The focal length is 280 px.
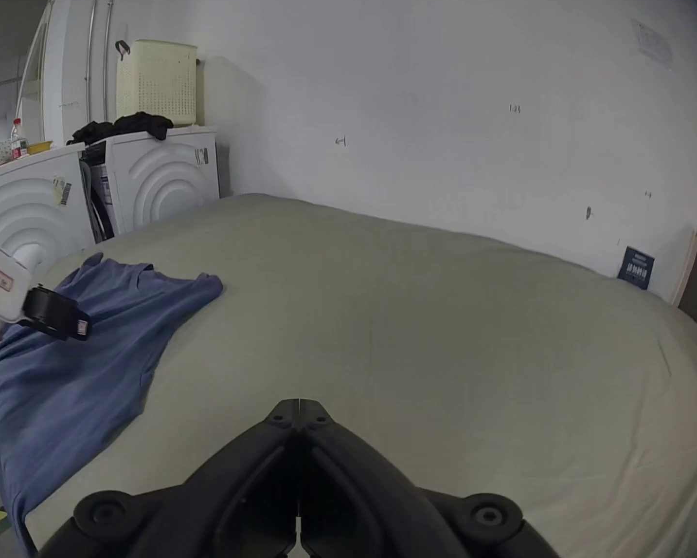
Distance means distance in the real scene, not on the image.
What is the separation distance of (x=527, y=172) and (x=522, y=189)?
6.1 centimetres

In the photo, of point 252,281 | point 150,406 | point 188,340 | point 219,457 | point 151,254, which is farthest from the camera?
point 151,254

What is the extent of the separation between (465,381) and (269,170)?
119.3 cm

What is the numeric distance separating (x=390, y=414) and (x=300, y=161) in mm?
1094

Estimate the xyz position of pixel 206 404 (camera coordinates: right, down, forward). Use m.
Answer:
(-0.142, 0.130, 0.238)

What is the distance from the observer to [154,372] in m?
0.260

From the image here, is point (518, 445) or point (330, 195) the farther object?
point (330, 195)

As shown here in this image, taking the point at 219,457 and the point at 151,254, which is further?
the point at 151,254

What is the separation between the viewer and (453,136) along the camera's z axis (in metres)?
0.847

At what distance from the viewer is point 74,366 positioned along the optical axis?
224 millimetres

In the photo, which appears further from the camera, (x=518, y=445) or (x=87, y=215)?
(x=87, y=215)

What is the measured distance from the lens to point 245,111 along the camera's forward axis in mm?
1099

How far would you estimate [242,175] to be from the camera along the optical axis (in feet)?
4.113

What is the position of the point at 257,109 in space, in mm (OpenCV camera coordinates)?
(-393, -787, 1075)

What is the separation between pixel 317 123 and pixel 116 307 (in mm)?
992

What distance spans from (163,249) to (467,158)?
3.224 ft

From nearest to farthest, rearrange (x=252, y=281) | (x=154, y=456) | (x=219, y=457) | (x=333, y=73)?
1. (x=219, y=457)
2. (x=154, y=456)
3. (x=252, y=281)
4. (x=333, y=73)

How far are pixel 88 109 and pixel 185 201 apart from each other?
1.064m

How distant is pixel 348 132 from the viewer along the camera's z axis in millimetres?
983

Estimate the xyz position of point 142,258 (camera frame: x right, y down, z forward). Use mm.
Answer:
(-480, -50, 524)

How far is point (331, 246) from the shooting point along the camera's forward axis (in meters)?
0.655

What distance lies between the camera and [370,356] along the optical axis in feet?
1.094

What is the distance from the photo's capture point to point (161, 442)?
0.187 metres
